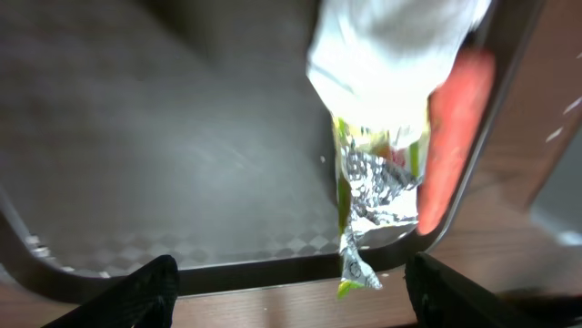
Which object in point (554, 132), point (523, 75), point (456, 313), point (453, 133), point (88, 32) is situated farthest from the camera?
point (554, 132)

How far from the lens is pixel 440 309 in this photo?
7.8 cm

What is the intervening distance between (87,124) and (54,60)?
3.2 centimetres

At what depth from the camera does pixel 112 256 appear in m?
0.201

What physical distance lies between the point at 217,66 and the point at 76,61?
6.4 cm

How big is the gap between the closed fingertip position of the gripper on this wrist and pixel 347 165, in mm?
90

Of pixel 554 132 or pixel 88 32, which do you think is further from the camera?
pixel 554 132

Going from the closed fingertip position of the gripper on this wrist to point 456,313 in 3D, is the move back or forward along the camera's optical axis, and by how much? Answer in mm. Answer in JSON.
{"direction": "back", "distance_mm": 25}

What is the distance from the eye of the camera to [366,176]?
17.1cm

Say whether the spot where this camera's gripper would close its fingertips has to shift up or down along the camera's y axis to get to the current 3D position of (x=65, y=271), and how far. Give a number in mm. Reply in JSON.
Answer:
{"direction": "down", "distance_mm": 39}

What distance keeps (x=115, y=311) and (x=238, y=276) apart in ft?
0.548

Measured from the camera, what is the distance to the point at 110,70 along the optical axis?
0.141 metres

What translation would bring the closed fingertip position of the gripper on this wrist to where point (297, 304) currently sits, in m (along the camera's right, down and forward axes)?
(0.005, 0.095, 0.176)

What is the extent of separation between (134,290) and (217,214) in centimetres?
12.8

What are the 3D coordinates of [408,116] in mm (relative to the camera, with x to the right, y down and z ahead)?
(62, -26, 159)

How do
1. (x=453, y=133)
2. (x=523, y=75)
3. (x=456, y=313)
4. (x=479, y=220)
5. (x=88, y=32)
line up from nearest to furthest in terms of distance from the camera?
(x=456, y=313) < (x=88, y=32) < (x=453, y=133) < (x=523, y=75) < (x=479, y=220)

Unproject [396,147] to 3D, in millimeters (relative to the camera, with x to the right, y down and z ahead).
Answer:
(58, -10, 166)

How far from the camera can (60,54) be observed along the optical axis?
13.4cm

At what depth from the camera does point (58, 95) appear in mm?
142

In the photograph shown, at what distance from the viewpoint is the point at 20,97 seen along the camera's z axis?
0.140 meters

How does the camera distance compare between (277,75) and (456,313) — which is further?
(277,75)

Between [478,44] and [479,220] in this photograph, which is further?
[479,220]

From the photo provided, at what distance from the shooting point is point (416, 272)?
3.55 inches

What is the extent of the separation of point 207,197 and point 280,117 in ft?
0.230

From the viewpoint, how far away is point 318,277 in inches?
9.03

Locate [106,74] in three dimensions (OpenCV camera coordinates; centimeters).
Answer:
(-9.0, -4.3, 14.1)

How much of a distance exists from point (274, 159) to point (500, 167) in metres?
0.175
